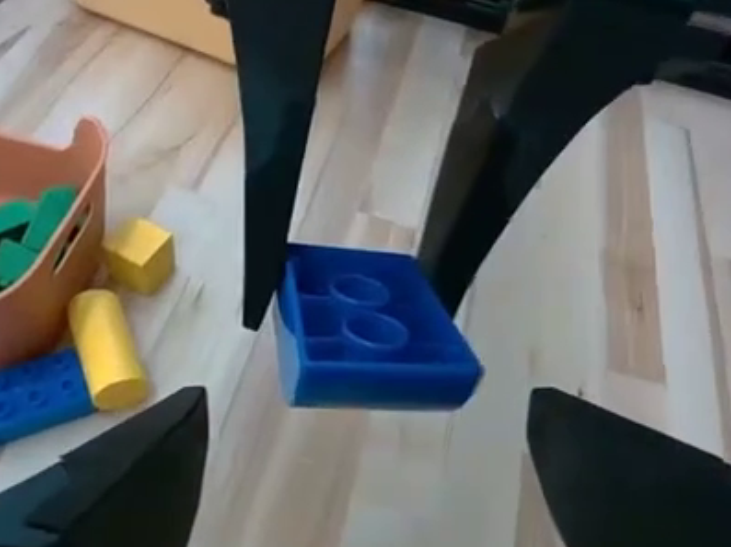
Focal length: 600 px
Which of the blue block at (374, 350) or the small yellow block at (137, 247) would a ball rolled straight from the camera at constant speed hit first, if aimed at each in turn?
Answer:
the blue block
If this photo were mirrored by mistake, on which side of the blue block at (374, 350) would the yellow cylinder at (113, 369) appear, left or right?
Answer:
right
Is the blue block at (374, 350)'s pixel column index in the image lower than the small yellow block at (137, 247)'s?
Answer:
no
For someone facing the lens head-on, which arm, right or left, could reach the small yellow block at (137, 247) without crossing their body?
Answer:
right
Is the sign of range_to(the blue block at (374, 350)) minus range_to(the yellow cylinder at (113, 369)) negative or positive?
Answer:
negative
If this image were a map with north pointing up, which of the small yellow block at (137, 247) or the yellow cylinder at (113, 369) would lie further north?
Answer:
the small yellow block
